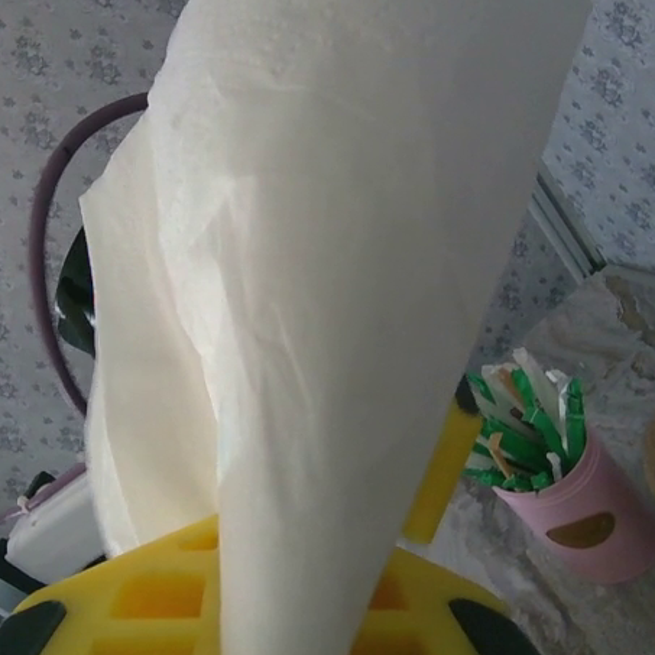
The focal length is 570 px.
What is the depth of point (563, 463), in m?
0.485
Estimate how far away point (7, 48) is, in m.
0.676
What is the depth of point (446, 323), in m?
0.061
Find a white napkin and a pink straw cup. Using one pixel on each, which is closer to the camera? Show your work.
White napkin: pixel (301, 221), depth: about 6.1 cm
Pink straw cup: pixel (590, 518), depth: about 49.2 cm
Comparison: 6.1 < 49.2
Closer: white napkin
